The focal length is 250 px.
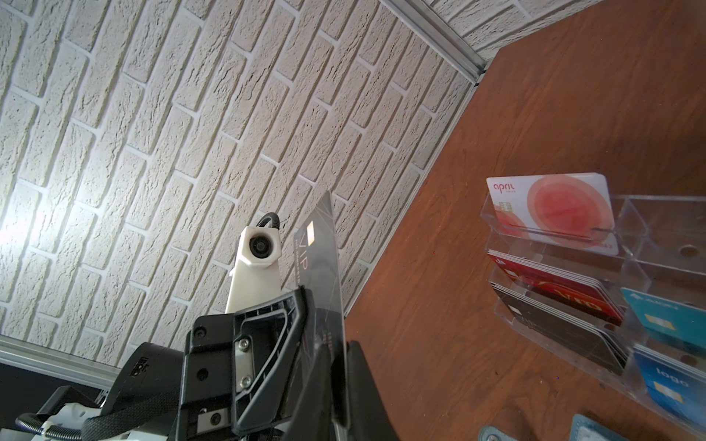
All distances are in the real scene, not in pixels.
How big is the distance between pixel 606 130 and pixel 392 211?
0.415m

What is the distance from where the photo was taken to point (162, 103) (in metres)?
0.493

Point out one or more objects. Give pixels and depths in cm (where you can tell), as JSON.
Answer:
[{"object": "red circle", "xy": [553, 206], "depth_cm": 18.6}, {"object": "black VIP card", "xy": [319, 275], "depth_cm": 11.8}, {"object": "clear acrylic rack", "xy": [630, 236]}]

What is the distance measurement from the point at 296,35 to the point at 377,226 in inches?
17.35

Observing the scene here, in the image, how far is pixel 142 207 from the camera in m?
0.530

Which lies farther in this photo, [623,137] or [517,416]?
[623,137]

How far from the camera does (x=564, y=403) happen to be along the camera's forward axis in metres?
0.206

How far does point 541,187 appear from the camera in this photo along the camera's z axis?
0.189 m

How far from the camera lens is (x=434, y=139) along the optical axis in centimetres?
62.6

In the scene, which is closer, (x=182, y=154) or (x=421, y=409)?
(x=421, y=409)

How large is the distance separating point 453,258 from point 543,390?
7.10 inches

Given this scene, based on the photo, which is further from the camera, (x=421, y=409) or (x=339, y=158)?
(x=339, y=158)

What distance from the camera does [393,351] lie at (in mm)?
408

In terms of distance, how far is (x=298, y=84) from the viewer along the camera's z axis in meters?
0.535

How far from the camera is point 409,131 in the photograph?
1.994 ft

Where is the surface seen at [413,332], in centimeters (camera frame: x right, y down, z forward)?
(11.7, 17.2, 38.8)

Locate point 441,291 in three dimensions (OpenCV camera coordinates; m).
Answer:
(0.155, 0.109, 0.374)

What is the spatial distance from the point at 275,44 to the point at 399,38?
273 mm
